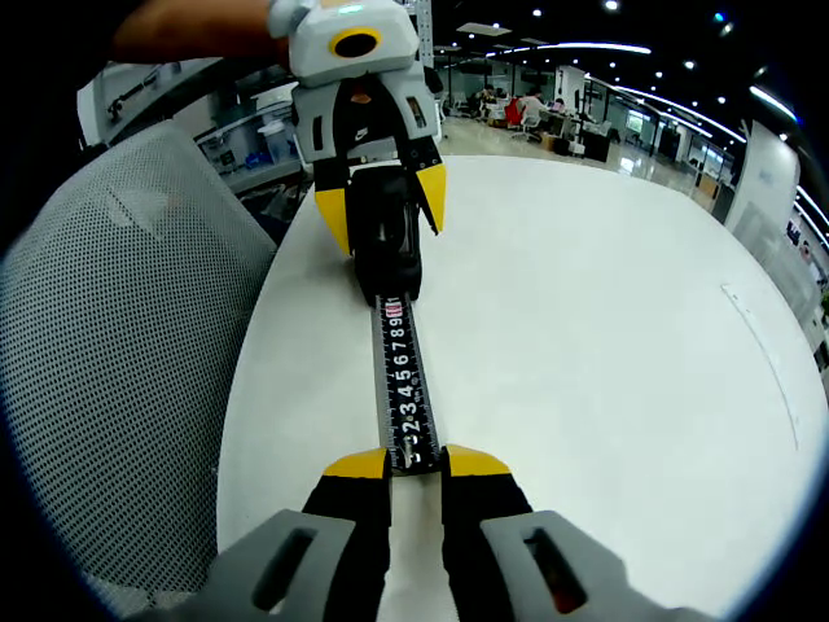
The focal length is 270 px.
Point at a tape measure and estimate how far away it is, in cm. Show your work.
Pixel: (404, 404)
Endpoints: (377, 389), (426, 379)
Size in the image = sqrt((426 - 377)**2 + (389 - 379)**2) = 50 px
Actual size ~ 2.6 cm
Depth = focal length * actual size / size in the image = 270 * 2.6 / 50 = 14.0 cm
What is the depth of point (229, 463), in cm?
11.7
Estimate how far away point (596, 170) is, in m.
0.491
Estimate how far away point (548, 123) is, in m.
3.449
